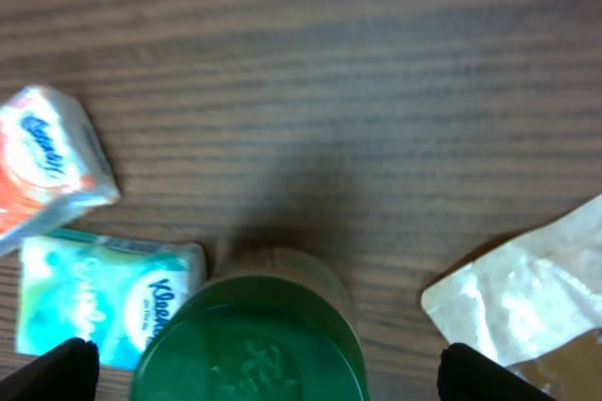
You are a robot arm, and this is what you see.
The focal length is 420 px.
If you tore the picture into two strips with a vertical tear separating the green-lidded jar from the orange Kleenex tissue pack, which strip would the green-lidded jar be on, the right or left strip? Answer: right
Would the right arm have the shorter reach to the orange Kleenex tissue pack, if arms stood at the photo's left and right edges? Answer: no
